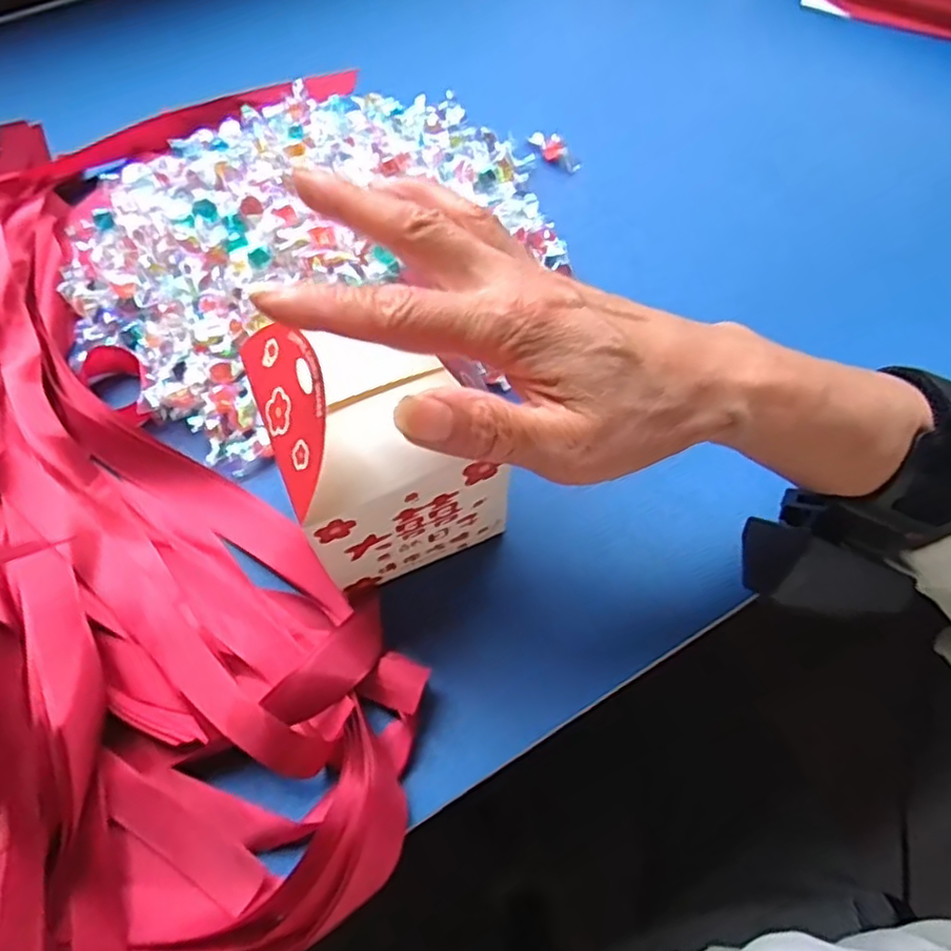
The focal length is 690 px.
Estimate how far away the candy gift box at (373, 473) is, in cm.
26.6
